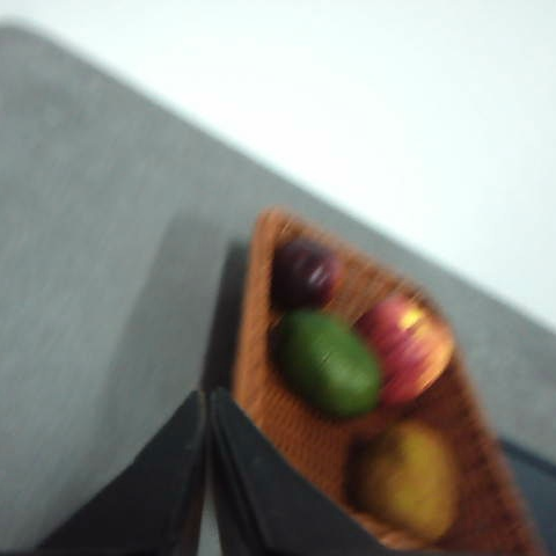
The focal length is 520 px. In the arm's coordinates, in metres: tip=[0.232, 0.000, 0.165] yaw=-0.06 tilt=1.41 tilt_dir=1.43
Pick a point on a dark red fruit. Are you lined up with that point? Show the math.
Dark red fruit: pixel (307, 271)
Where the gripper would land if lowered vertically: below the picture
Gap right in the picture ≈ 0.122 m
Gap up in the picture ≈ 0.267 m
Picture right, in the arm's axes = (cos(yaw), sin(yaw)) = (cos(-0.06), sin(-0.06)) = (0.998, -0.060)
Picture up, in the arm's axes = (-sin(yaw), cos(yaw)) = (0.060, 0.998)
Move = gap right × picture right + gap up × picture up = 0.122 × (0.998, -0.060) + 0.267 × (0.060, 0.998) = (0.138, 0.259) m
Goal = tip + move = (0.232, 0.000) + (0.138, 0.259) = (0.370, 0.259) m
Length of the move = √(0.138² + 0.259²) = 0.293 m
Lined up (within 0.02 m)? 0.293 ≥ 0.02, so no
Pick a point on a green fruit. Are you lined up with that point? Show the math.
Green fruit: pixel (328, 364)
Where the gripper would land if lowered vertically: below the picture
Gap right in the picture ≈ 0.129 m
Gap up in the picture ≈ 0.173 m
Picture right, in the arm's axes = (cos(yaw), sin(yaw)) = (cos(-0.06), sin(-0.06)) = (0.998, -0.060)
Picture up, in the arm's axes = (-sin(yaw), cos(yaw)) = (0.060, 0.998)
Move = gap right × picture right + gap up × picture up = 0.129 × (0.998, -0.060) + 0.173 × (0.060, 0.998) = (0.139, 0.165) m
Goal = tip + move = (0.232, 0.000) + (0.139, 0.165) = (0.371, 0.165) m
Length of the move = √(0.139² + 0.165²) = 0.216 m
Lined up (within 0.02 m)? 0.216 ≥ 0.02, so no
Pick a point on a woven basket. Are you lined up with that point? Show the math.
Woven basket: pixel (492, 524)
Where the gripper would land if lowered vertically: below the picture
Gap right in the picture ≈ 0.234 m
Gap up in the picture ≈ 0.099 m
Picture right, in the arm's axes = (cos(yaw), sin(yaw)) = (cos(-0.06), sin(-0.06)) = (0.998, -0.060)
Picture up, in the arm's axes = (-sin(yaw), cos(yaw)) = (0.060, 0.998)
Move = gap right × picture right + gap up × picture up = 0.234 × (0.998, -0.060) + 0.099 × (0.060, 0.998) = (0.239, 0.085) m
Goal = tip + move = (0.232, 0.000) + (0.239, 0.085) = (0.471, 0.085) m
Length of the move = √(0.239² + 0.085²) = 0.254 m
Lined up (within 0.02 m)? 0.254 ≥ 0.02, so no
